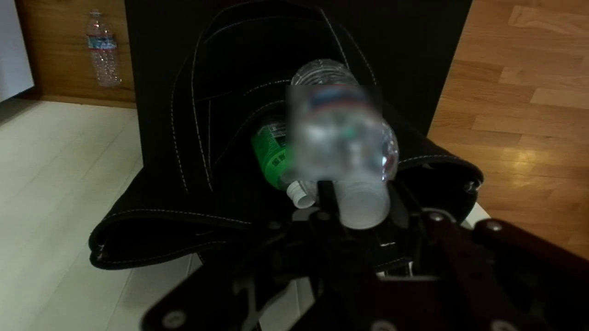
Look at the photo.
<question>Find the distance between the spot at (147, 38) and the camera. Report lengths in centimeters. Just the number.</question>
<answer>53.6</answer>
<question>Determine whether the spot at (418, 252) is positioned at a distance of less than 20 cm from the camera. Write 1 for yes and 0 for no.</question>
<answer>1</answer>
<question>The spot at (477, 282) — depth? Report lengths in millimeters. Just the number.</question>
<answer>86</answer>
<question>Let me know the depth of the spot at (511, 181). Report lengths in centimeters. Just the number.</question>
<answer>128.6</answer>
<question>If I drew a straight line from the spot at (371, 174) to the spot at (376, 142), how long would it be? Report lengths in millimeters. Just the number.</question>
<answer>22</answer>
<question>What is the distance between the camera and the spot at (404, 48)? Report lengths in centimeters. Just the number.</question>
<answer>57.6</answer>
